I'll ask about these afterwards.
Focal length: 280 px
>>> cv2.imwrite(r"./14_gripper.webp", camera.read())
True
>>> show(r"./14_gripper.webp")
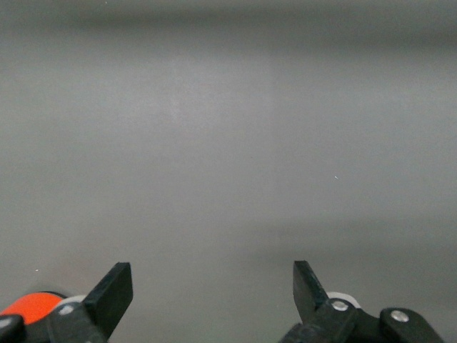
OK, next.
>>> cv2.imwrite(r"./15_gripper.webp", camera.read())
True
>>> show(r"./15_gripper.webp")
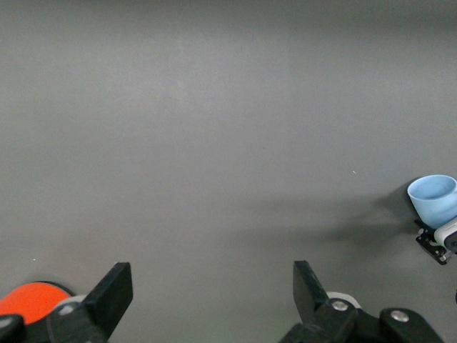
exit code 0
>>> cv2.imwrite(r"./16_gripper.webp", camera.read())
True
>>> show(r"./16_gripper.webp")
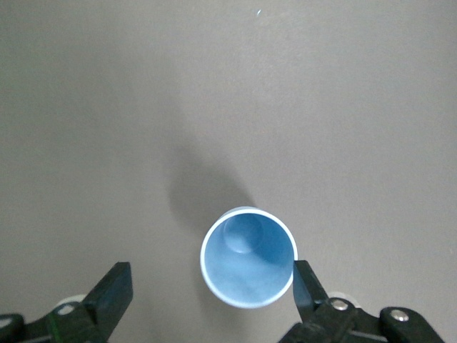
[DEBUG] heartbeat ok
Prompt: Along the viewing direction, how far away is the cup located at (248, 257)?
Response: Approximately 30.2 centimetres.

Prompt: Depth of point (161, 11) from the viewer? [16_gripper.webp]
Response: I'd say 32.9 centimetres.

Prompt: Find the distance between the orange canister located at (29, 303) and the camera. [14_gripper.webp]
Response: 60.4 centimetres or so.

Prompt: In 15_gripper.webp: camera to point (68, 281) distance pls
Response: The depth is 62.5 centimetres.

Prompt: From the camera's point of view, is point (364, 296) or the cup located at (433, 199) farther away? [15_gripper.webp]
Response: Looks like point (364, 296).

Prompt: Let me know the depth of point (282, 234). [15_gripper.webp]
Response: Estimated at 58.8 centimetres.

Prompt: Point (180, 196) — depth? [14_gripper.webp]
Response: That's 62.3 centimetres.

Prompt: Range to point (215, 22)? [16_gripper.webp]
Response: Depth: 33.0 centimetres.

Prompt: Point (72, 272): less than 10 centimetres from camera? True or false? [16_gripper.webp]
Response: False.

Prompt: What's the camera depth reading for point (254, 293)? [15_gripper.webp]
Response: The depth is 61.2 centimetres.

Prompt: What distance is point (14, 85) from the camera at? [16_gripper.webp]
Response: Depth: 32.6 centimetres.

